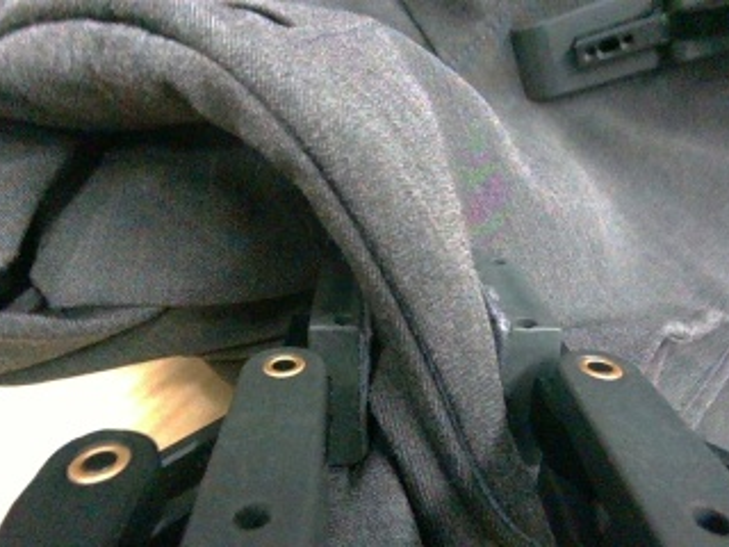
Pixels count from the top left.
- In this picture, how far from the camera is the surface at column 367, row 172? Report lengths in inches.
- The depth is 2.9 inches.
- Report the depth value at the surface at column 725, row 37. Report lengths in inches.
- The surface at column 725, row 37 sits about 5.3 inches away.
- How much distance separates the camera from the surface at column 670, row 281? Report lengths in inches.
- 5.4 inches or so.
